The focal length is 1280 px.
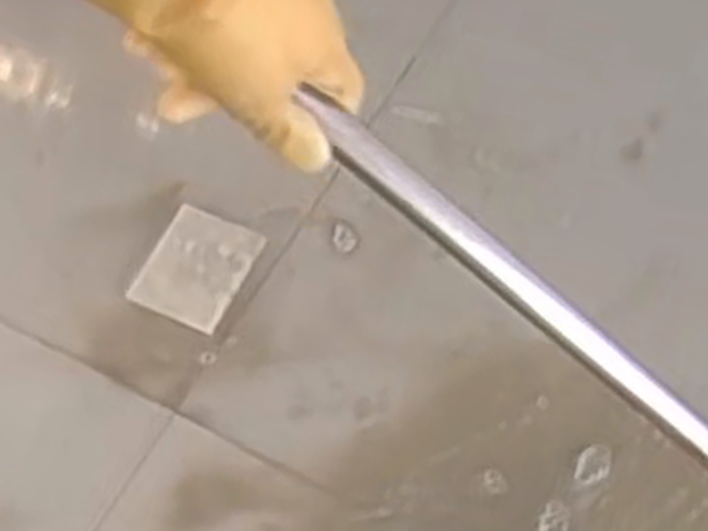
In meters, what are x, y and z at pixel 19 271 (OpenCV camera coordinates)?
(-0.362, 0.009, 1.464)

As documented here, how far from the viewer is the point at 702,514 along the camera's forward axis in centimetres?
119.2

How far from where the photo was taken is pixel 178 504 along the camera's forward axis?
129.5 centimetres

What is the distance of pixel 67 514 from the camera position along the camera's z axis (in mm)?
1324

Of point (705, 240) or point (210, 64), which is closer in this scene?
point (210, 64)

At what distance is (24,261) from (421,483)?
0.519 m

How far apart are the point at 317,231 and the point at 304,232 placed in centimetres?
1.4

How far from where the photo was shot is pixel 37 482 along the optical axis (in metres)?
1.344

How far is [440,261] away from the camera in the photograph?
4.508 feet

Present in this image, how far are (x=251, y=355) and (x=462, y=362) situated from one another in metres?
0.222

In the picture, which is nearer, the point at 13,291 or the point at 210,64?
the point at 210,64

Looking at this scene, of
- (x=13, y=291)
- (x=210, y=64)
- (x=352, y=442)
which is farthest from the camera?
(x=13, y=291)

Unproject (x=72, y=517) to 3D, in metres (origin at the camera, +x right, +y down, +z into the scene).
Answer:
(-0.283, 0.256, 1.320)

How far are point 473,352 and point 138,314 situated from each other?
0.367 meters

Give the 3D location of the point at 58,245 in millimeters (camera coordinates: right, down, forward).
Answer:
(-324, -19, 1478)

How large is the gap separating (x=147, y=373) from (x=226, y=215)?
0.649 ft

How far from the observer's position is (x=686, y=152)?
4.565ft

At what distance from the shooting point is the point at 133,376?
1380 mm

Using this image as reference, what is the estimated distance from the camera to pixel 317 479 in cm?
128.6

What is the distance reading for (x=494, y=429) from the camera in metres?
1.278

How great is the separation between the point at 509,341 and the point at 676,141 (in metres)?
0.305

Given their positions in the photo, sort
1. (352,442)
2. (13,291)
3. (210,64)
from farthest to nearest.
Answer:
(13,291) → (352,442) → (210,64)
